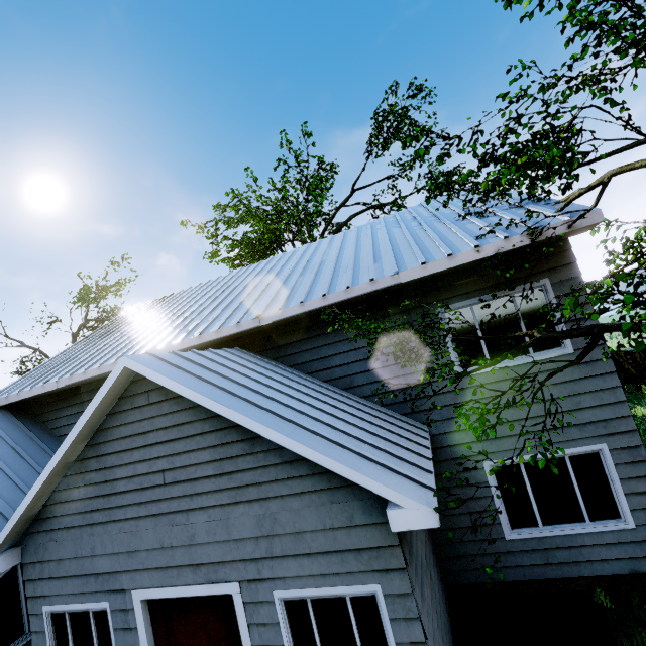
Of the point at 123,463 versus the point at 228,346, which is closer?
the point at 123,463

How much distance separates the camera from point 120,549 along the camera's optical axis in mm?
4617

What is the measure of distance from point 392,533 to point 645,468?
493 cm

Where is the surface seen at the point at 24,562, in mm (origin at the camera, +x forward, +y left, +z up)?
(5125, 4733, -3804)

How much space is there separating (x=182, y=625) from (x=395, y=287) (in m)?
6.18

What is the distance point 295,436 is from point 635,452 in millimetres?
5864

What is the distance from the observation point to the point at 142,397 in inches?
184

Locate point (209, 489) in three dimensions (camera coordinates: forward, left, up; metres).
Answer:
(4.28, 1.51, -2.20)

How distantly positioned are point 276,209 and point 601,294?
1780cm

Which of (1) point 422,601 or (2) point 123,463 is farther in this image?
(2) point 123,463

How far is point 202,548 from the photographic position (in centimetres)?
426

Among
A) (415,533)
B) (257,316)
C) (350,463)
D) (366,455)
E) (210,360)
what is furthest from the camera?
(257,316)

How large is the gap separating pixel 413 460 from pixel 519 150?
3622mm

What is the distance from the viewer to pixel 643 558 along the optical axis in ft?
17.5

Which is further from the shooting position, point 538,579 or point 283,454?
point 538,579

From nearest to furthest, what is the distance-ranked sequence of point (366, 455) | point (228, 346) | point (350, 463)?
point (350, 463) → point (366, 455) → point (228, 346)

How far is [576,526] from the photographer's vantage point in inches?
221

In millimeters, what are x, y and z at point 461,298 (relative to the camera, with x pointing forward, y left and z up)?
(6293, -2704, 482)

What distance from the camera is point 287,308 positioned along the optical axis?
6.66 meters

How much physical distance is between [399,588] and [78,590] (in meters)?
4.76

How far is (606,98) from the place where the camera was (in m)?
3.30

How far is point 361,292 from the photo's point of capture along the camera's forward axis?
6238 millimetres

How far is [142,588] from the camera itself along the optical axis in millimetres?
4480
